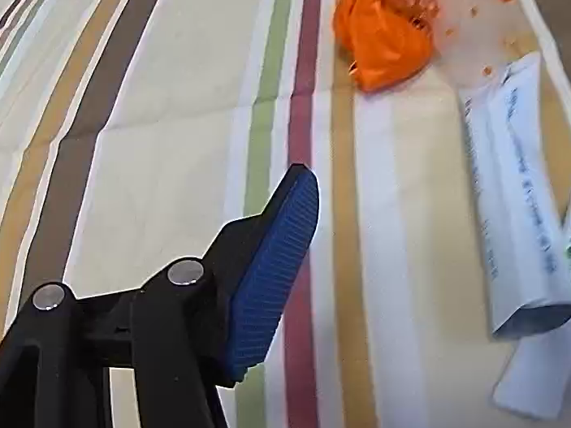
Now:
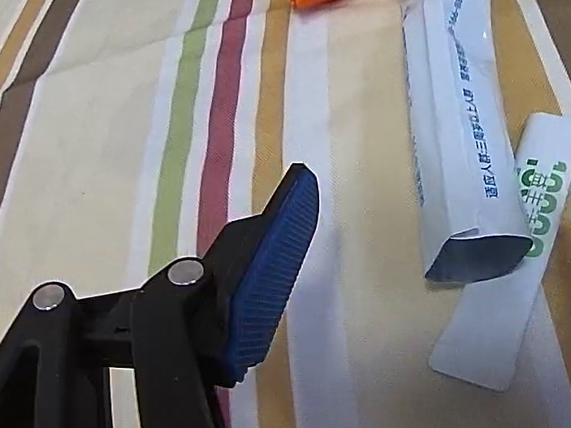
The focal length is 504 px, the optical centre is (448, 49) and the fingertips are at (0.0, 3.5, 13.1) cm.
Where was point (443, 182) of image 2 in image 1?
[515, 263]
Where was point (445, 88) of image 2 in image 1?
[510, 181]
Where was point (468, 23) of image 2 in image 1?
[522, 119]
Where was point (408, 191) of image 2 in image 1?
[473, 262]
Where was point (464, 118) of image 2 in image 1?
[525, 207]
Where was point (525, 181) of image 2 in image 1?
[570, 255]
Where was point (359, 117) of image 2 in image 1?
[426, 196]
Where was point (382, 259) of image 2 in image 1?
[451, 317]
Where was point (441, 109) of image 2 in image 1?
[509, 200]
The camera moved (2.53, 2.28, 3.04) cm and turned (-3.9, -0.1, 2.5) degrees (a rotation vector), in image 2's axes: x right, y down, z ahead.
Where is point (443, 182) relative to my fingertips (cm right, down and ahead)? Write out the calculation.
Match in image 1: (515, 263)
Lens distortion: too large to triangulate
Estimated depth ≈ 12.5 cm
Right of the camera = (x - centre x) × depth / focal length = (443 - 448) × 12.5 / 504 = -0.1 cm
Down from the camera = (y - centre y) × depth / focal length = (182 - 49) × 12.5 / 504 = 3.3 cm
From the fingertips = (right, down, depth) - fingertips = (-0.1, 3.3, 12.5) - (0.0, 3.5, 13.1) = (-0.1, -0.2, -0.6) cm
Would closing now pinch that exact spot? yes
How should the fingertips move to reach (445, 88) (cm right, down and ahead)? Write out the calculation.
Match in image 1: (510, 181)
Lens distortion: small
With the camera's turn undone = (510, 181) rotated by (3.9, 0.1, -2.5) degrees = (515, 142)
Disparity in x = 515 - 445 = 70 px
Pixels from centre = 515 - 448 = 67 px
Depth = (focal length × move right - pixels from centre × move ahead) / disparity = (504 × 2.53 - 67 × 3.04) / 70 = (1275.12 - 203.68) / 70 = 1071.44 / 70 = 15.3 cm
Right of the camera = (x - centre x) × depth / focal length = (445 - 448) × 15.3 / 504 = -0.1 cm
Down from the camera = (y - centre y) × depth / focal length = (88 - 49) × 15.3 / 504 = 1.2 cm
From the fingertips = (right, down, depth) - fingertips = (-0.1, 1.2, 15.3) - (0.0, 3.5, 13.1) = (-0.1, -2.3, 2.2) cm
Would closing now pinch that exact spot? no
